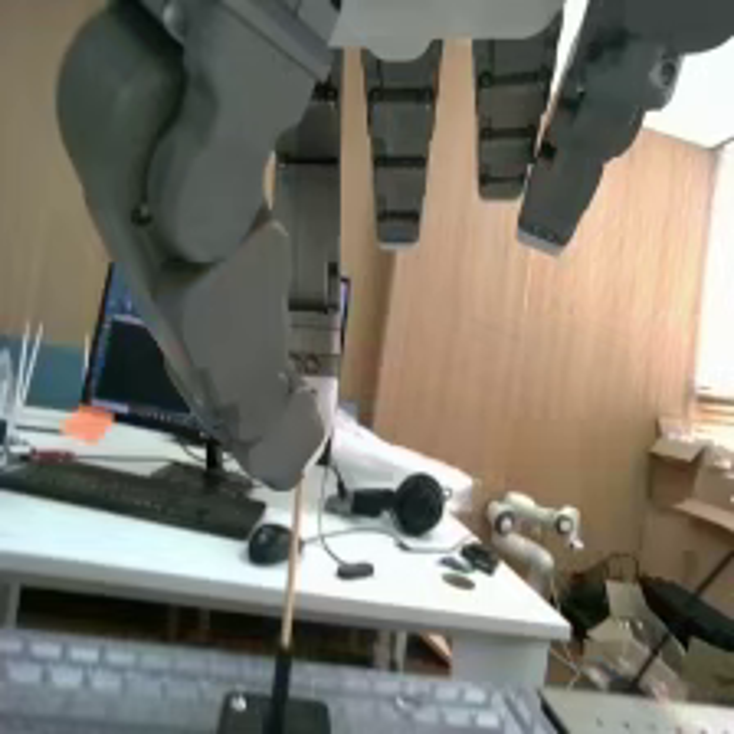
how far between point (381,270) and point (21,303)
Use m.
2.03
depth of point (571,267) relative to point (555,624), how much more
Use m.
2.22
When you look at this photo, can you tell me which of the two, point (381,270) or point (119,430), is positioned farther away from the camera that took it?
point (381,270)
